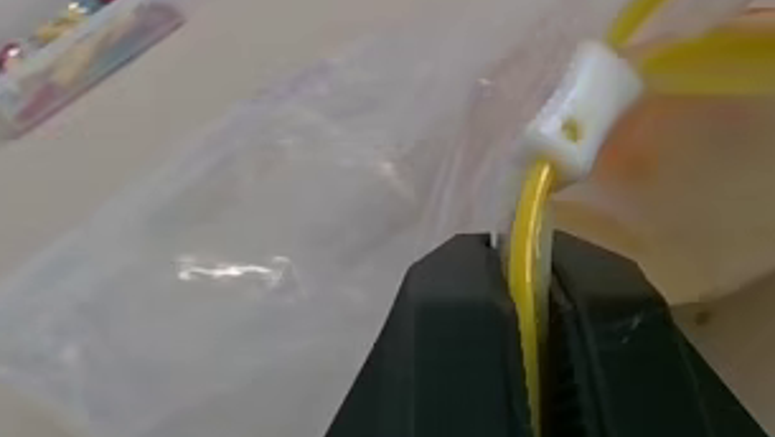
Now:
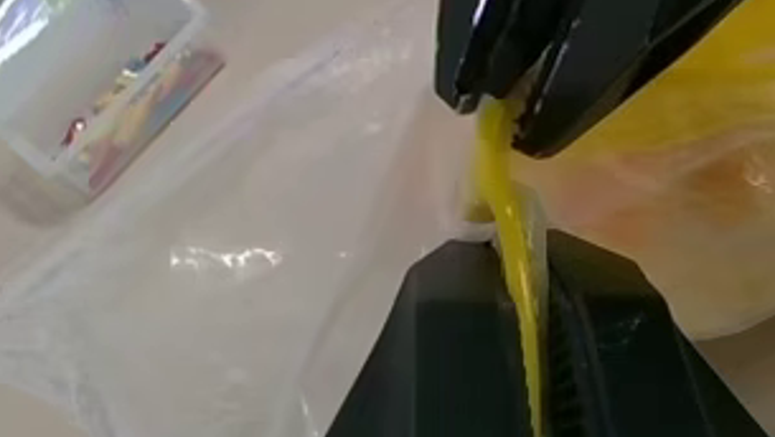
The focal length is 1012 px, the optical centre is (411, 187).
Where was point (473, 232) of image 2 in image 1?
moved
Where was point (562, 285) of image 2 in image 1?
on the gripper
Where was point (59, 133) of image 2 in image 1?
out of view
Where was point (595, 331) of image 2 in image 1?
on the gripper
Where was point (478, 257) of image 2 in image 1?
on the gripper
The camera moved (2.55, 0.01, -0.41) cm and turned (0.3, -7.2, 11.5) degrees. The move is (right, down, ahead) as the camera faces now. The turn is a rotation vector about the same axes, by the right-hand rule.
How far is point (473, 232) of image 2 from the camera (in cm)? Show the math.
In image 1: it moved, so can't triangulate
Depth: about 9.0 cm
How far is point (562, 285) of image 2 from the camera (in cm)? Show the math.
In image 1: it moves with the camera, so can't triangulate
Depth: about 8.2 cm
